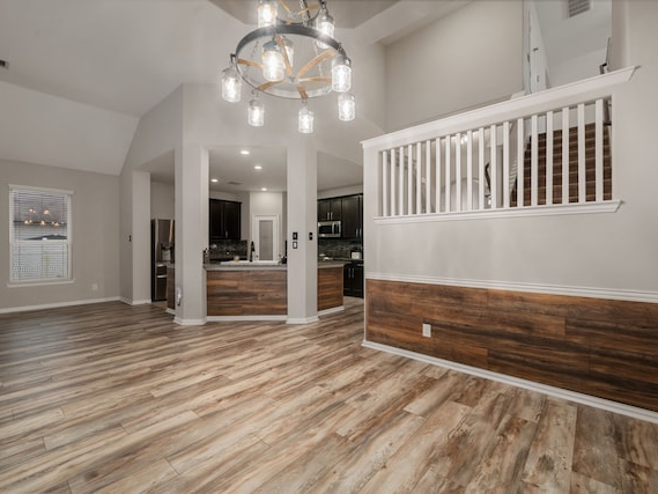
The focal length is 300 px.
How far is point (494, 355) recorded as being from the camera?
2.63m

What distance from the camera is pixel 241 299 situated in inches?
180

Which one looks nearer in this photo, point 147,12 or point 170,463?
point 170,463

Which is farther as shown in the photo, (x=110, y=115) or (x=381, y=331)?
(x=110, y=115)

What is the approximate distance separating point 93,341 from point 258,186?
5111 mm

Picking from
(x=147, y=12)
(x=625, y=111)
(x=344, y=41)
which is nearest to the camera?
(x=625, y=111)

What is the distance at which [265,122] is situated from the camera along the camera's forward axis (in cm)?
443

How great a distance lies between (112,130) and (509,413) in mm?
7199

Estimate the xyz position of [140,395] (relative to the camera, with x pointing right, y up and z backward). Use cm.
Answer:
(-146, -114, -231)

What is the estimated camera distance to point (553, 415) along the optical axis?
6.70ft

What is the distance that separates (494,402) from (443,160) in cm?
503

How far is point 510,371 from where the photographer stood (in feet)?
8.35

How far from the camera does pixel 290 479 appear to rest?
1465 millimetres

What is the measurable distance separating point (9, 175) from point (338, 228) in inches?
251

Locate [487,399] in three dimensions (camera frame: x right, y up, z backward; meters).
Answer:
(1.20, -1.15, -2.27)

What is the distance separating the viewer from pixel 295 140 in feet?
14.7

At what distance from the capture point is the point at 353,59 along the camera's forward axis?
536cm

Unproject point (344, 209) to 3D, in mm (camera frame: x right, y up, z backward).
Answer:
(375, 927, -7482)

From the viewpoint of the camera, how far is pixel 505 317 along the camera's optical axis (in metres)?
2.58

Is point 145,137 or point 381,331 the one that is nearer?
point 381,331

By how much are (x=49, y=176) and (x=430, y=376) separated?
733 centimetres

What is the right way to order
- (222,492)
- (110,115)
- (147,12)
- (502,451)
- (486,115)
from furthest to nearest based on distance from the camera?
(110,115), (147,12), (486,115), (502,451), (222,492)

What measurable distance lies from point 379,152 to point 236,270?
2.70 m
